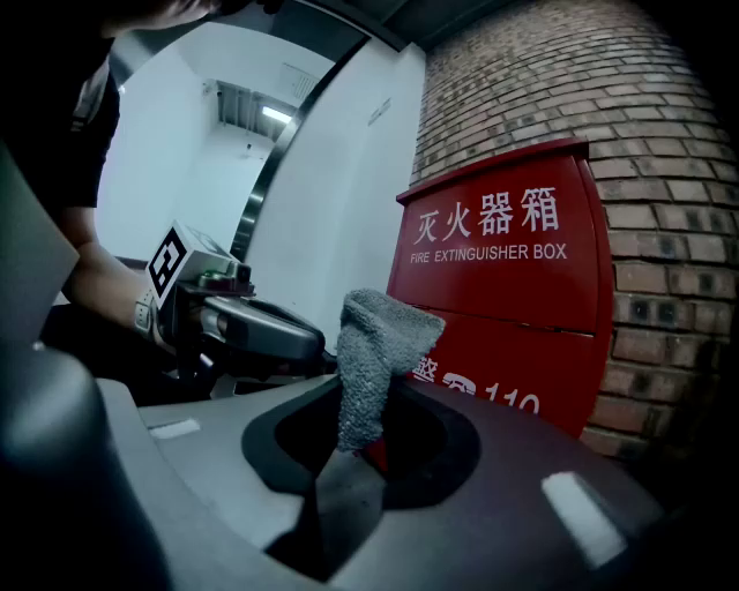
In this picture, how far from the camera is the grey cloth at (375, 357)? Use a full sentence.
From the lens, the grey cloth at (375, 357) is about 10 centimeters away.
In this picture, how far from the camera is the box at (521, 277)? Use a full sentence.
From the lens, the box at (521, 277) is about 16 centimeters away.
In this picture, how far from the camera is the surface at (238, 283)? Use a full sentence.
From the lens, the surface at (238, 283) is about 16 centimeters away.
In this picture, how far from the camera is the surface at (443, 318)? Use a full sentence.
From the lens, the surface at (443, 318) is about 24 centimeters away.
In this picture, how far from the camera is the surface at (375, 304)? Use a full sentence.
From the lens, the surface at (375, 304) is about 12 centimeters away.
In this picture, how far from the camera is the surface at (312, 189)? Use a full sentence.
From the lens, the surface at (312, 189) is about 59 centimeters away.
